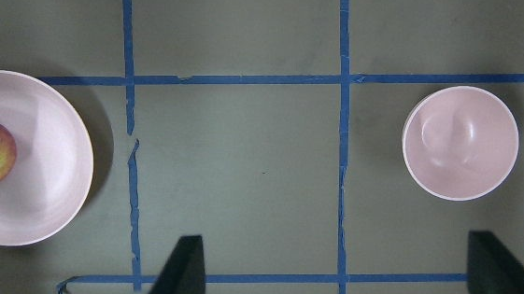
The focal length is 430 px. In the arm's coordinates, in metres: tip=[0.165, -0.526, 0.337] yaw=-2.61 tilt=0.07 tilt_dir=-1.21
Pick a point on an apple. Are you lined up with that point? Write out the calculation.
Apple: at (7, 141)
Spot straight below the gripper: (311, 127)
Offset right in the picture ≈ -0.327 m
Offset up in the picture ≈ -0.002 m
Picture right, in the arm's axes = (cos(yaw), sin(yaw)) = (cos(-2.61), sin(-2.61)) = (-0.862, -0.507)
Picture up, in the arm's axes = (-sin(yaw), cos(yaw)) = (0.507, -0.862)
Move = offset right · picture right + offset up · picture up = -0.327 · (-0.862, -0.507) + (-0.002) · (0.507, -0.862) = (0.281, 0.168) m
Goal = tip + move = (0.165, -0.526) + (0.281, 0.168) = (0.446, -0.358) m
Length of the move = √(0.281² + 0.168²) = 0.327 m
Lined up (within 0.02 m)? 0.327 ≥ 0.02, so no
